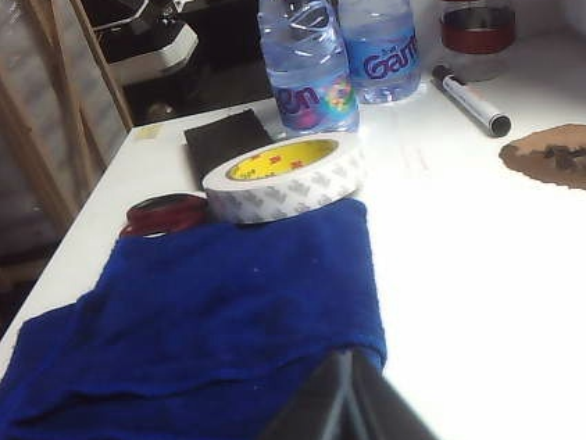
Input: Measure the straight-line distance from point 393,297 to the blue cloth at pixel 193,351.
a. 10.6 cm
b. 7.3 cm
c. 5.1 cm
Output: a.
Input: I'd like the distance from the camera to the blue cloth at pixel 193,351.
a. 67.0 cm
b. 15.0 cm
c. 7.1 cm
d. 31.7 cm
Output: d.
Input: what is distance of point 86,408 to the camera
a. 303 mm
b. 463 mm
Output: a.
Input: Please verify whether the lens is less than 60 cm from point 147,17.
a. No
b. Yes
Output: a.
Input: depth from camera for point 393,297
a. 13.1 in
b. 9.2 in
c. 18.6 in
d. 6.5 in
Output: a.
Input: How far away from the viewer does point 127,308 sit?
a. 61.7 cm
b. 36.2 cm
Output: b.
